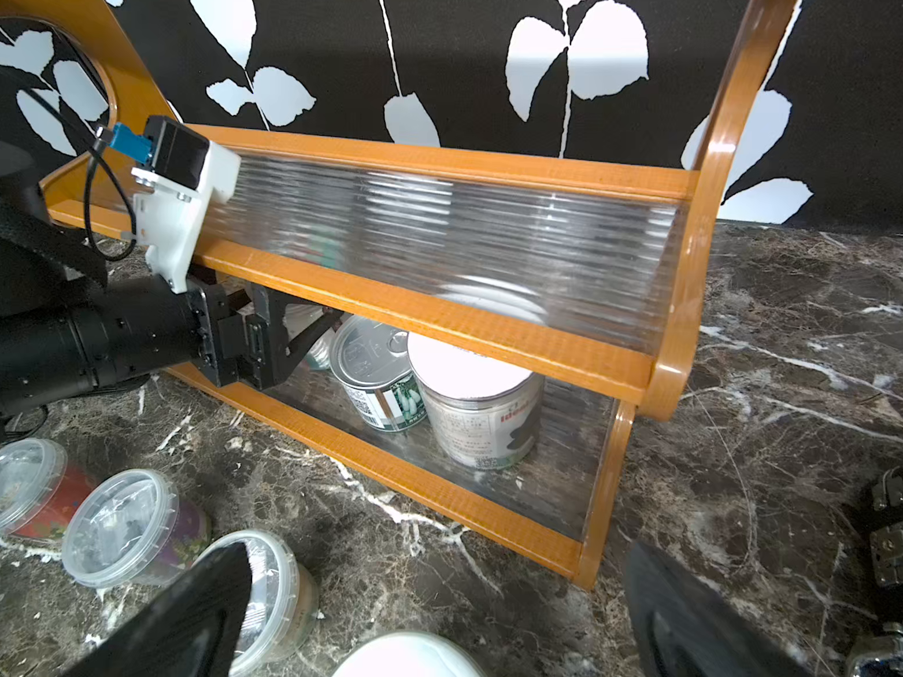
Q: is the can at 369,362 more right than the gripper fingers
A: no
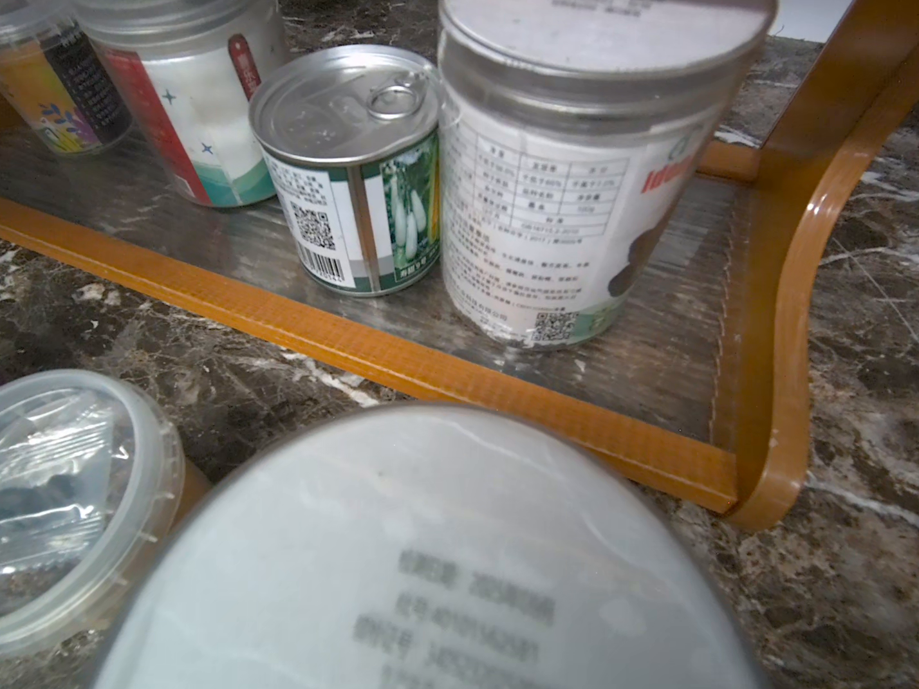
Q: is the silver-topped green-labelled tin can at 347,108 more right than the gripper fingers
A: no
